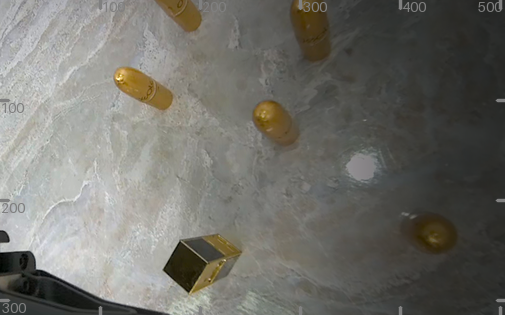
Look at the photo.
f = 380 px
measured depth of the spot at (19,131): 366mm
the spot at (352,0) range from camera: 306mm
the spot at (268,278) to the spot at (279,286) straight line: 9mm
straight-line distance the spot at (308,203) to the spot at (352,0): 133mm
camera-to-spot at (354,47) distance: 301mm
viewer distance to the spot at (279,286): 292mm
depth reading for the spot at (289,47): 311mm
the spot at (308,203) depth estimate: 295mm
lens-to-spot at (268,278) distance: 294mm
